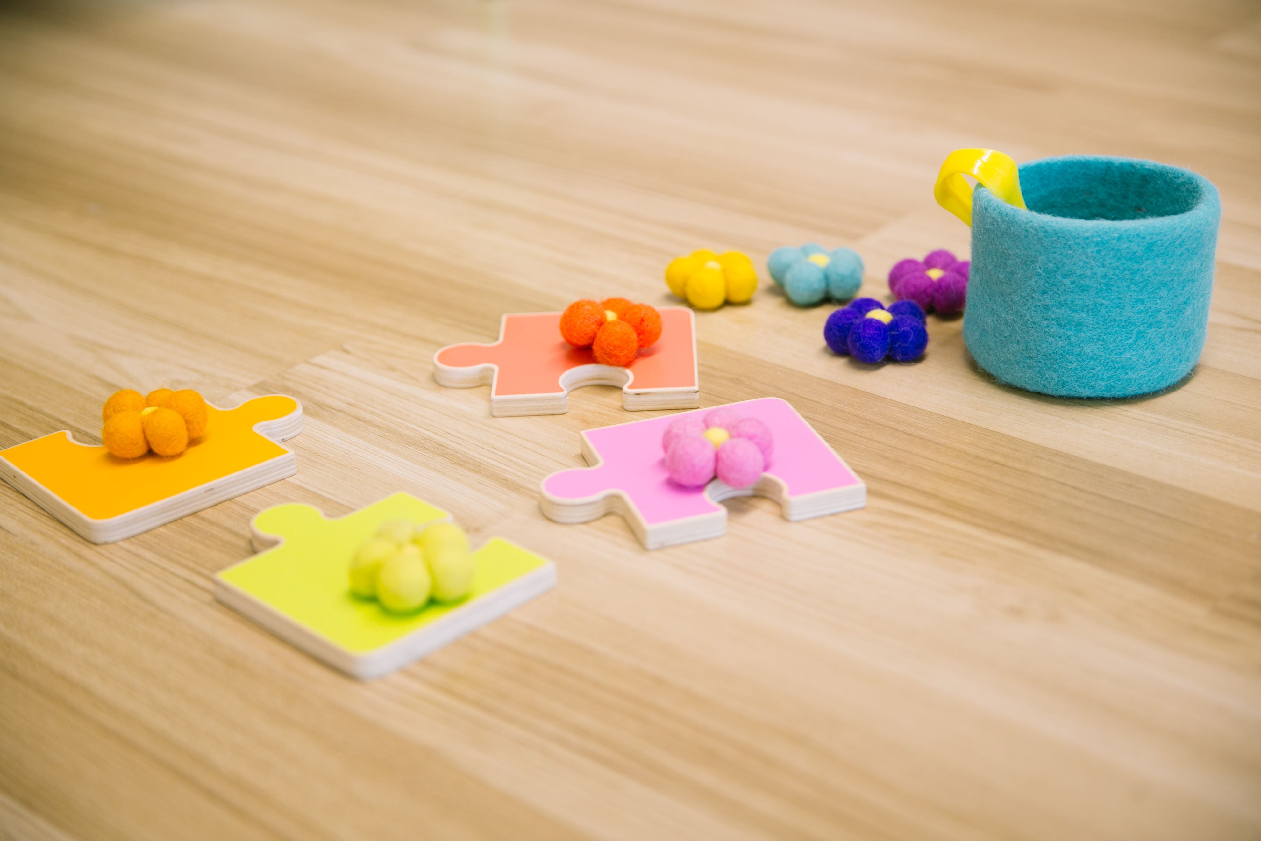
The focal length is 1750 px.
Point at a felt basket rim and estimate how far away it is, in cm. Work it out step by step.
Pixel: (1136, 163)
Endpoints: (975, 201), (1214, 193)
Span in the image = √((1214 − 975)² + (201 − 193)²) = 239 px
Physical span ≈ 8.8 cm
Distance from the camera = focal length × physical span / span in the image = 1750 × 8.8 / 239 = 64.4 cm
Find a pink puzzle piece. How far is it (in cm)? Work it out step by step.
Pixel: (699, 508)
Endpoints: (542, 491), (850, 470)
Span in the image = √((850 − 542)² + (491 − 470)²) = 309 px
Physical span ≈ 10.8 cm
Distance from the camera = focal length × physical span / span in the image = 1750 × 10.8 / 309 = 61.2 cm
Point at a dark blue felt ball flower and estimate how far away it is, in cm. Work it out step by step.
Pixel: (878, 330)
Endpoints: (823, 329), (927, 332)
Span in the image = √((927 − 823)² + (332 − 329)²) = 104 px
Physical span ≈ 4.1 cm
Distance from the camera = focal length × physical span / span in the image = 1750 × 4.1 / 104 = 69.0 cm
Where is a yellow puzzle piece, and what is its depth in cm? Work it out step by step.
Pixel: (348, 619)
Endpoints: (215, 579), (545, 592)
Span in the image = √((545 − 215)² + (592 − 579)²) = 330 px
Physical span ≈ 10.8 cm
Distance from the camera = focal length × physical span / span in the image = 1750 × 10.8 / 330 = 57.3 cm
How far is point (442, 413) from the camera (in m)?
0.684
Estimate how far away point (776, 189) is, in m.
0.890
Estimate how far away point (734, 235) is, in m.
0.835
